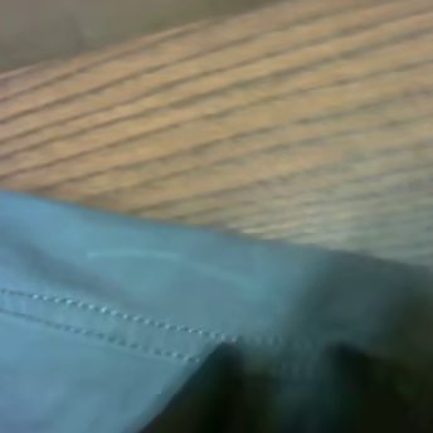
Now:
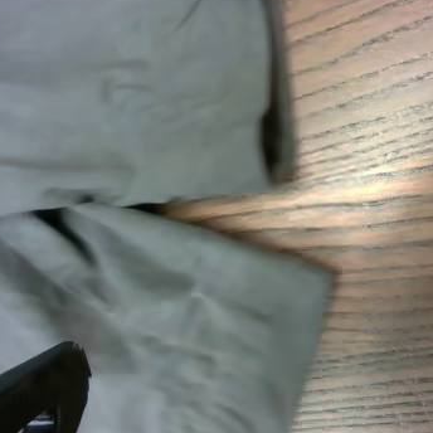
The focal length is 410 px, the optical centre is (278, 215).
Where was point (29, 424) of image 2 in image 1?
on the gripper
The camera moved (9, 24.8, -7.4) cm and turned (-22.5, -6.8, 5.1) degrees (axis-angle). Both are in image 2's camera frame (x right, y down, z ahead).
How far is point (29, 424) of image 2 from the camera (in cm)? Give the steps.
Match in image 1: it moves with the camera, so can't triangulate
Estimated depth ~ 7.7 cm
